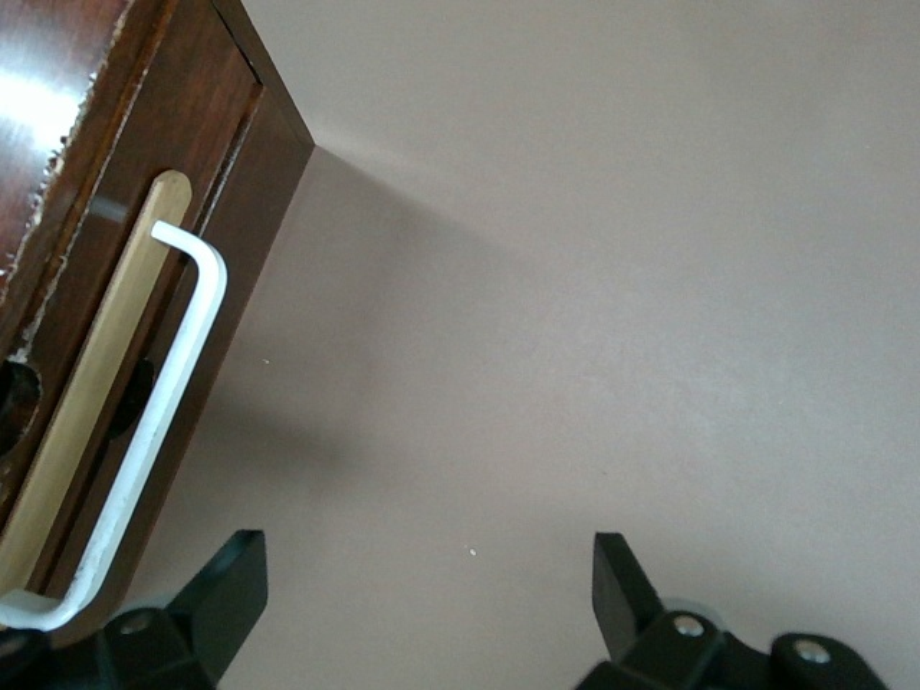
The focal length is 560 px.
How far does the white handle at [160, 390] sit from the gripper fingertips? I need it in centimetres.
Something like 12.7 centimetres.

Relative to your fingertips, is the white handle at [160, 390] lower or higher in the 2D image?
In the 2D image, the white handle at [160, 390] appears higher than the fingertips.

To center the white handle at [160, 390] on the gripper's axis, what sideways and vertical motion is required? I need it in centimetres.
Go 10.7 centimetres left and 4.3 centimetres up.

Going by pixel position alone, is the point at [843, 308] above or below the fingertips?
The point at [843, 308] appears above the fingertips in the image.

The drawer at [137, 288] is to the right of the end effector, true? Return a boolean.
false

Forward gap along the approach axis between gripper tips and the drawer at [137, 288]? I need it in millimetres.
Around 61 millimetres to go.

